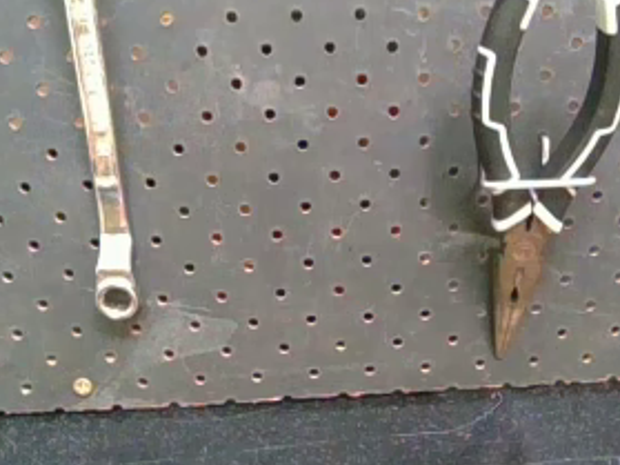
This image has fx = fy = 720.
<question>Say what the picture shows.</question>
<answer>A metal wrench and a pair of needle-nose pliers with black and white handles are seen against a grey pegboard.</answer>
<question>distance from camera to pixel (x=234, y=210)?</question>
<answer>31.4 cm</answer>
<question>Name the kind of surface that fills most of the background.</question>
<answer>A dark grey pegboard</answer>
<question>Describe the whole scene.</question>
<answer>A grey board dotted with rows of small holes fills most of the view, with a shiny ring-ended wrench on the left and needle-nose pliers pointing downward on the right. The pliers have black handles with white trim and brownish, worn-looking metal jaws. Below the board's lower edge is a dark, speckled surface.</answer>
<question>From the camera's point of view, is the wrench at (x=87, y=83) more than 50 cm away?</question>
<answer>no</answer>
